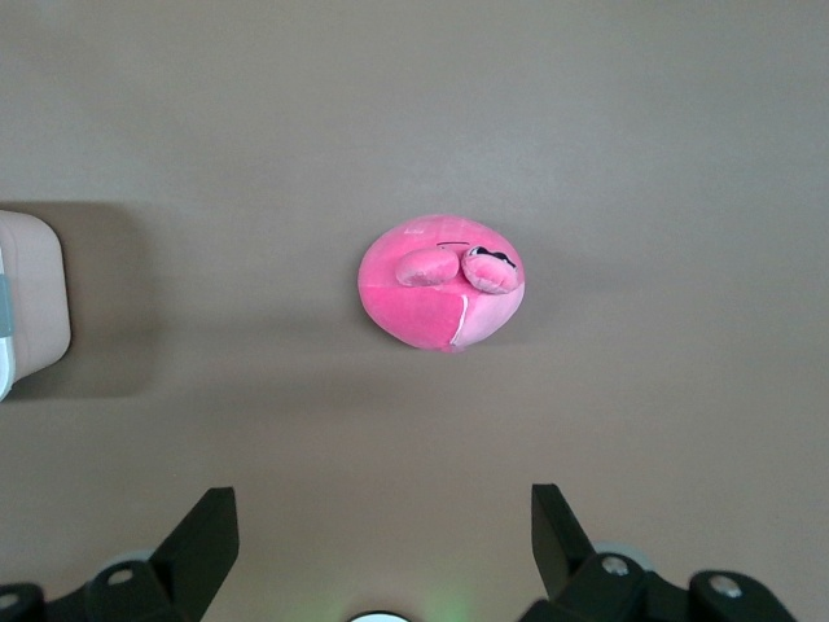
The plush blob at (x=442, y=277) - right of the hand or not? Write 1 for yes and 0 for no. 1
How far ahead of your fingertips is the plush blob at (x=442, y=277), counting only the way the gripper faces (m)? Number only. 0.308
